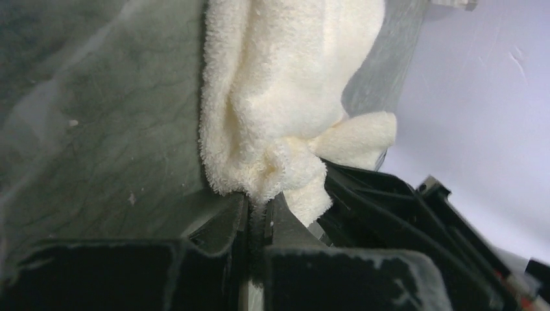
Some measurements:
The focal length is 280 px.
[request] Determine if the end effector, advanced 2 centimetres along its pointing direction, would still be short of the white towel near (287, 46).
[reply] yes
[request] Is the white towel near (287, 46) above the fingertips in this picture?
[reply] yes
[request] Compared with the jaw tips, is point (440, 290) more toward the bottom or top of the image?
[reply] bottom
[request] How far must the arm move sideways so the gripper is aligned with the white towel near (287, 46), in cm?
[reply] 1 to the right
